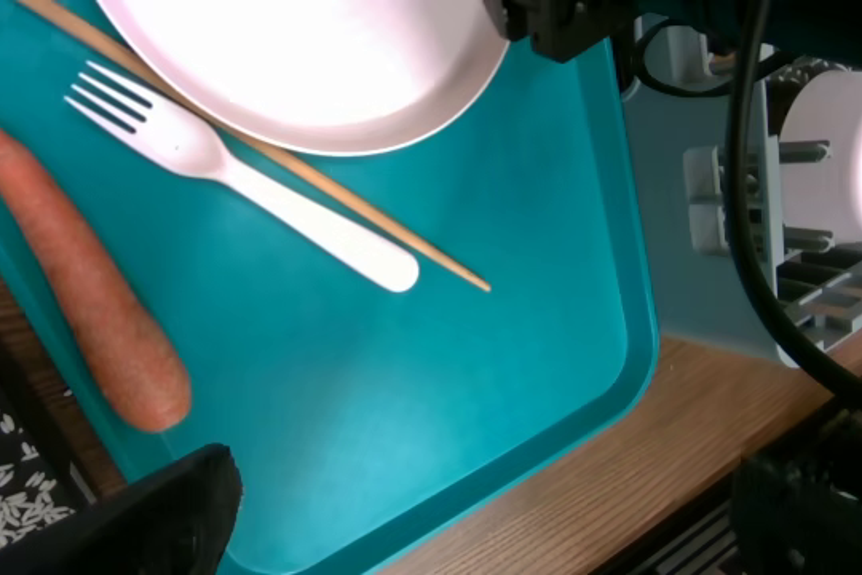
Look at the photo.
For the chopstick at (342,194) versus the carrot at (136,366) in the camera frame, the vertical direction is up.
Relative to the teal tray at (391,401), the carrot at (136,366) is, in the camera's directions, 0.087 m left, 0.031 m up and 0.082 m back.
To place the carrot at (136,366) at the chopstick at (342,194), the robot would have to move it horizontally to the right in the image.
